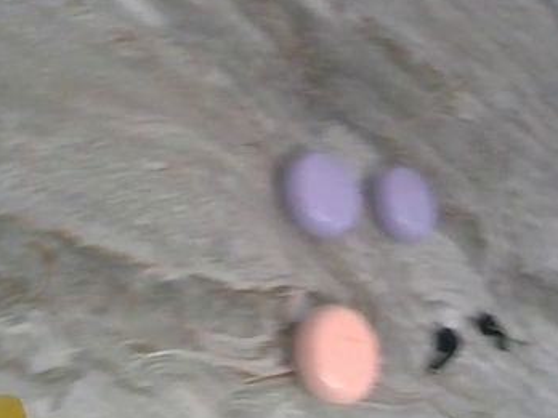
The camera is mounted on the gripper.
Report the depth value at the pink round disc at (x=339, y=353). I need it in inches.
Around 12.0 in.
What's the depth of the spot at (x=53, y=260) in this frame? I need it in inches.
Estimated at 9.8 in.
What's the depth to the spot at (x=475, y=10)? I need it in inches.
Roughly 24.2 in from the viewpoint.
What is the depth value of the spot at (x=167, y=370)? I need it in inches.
Maybe 10.4 in.
